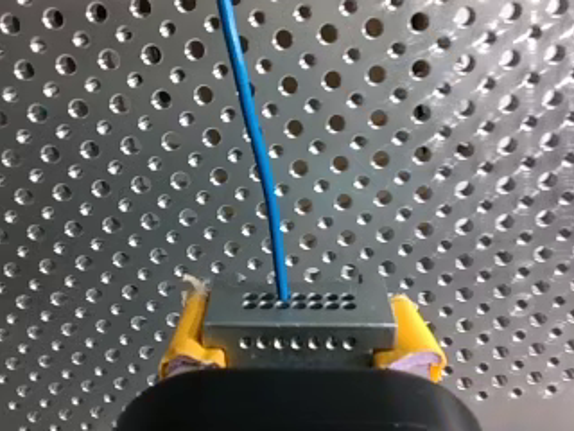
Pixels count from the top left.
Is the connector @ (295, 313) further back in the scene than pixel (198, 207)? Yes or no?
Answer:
no
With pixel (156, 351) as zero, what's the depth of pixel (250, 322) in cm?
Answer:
-18.8 cm
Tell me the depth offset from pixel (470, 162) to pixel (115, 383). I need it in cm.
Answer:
5.7 cm
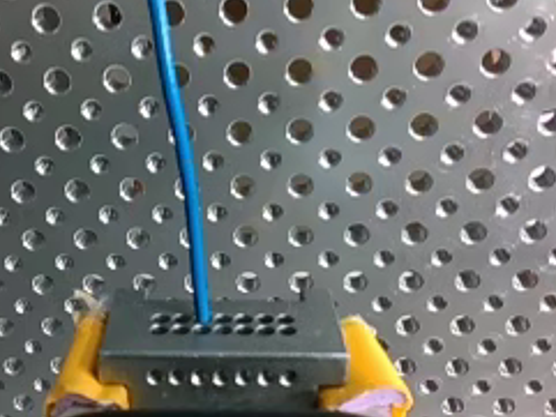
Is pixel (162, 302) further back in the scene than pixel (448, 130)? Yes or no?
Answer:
no
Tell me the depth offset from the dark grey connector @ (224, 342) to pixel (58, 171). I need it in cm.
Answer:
11.8 cm
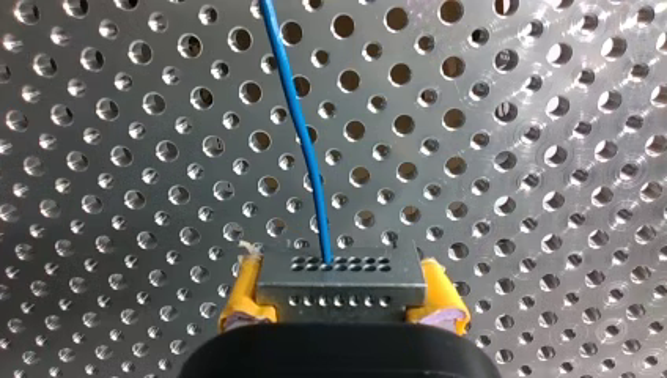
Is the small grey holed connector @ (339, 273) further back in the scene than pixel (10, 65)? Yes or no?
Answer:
no
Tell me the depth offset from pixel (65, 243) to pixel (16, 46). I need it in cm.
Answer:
-3.5 cm
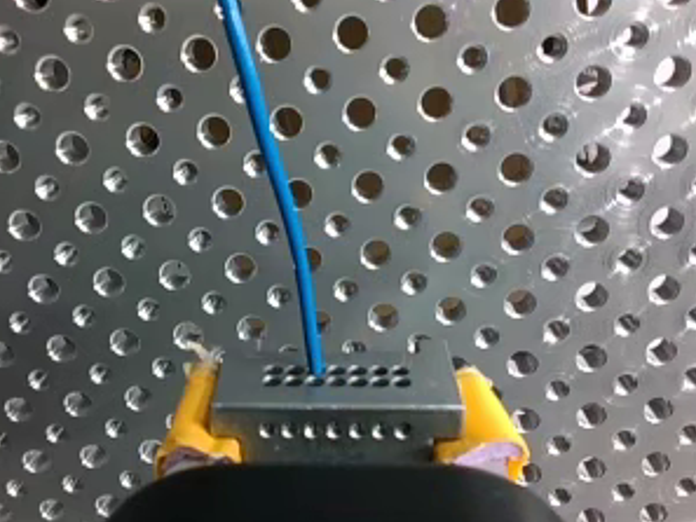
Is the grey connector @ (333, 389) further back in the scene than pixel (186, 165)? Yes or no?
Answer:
no
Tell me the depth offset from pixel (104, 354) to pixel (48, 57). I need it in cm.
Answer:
-3.0 cm
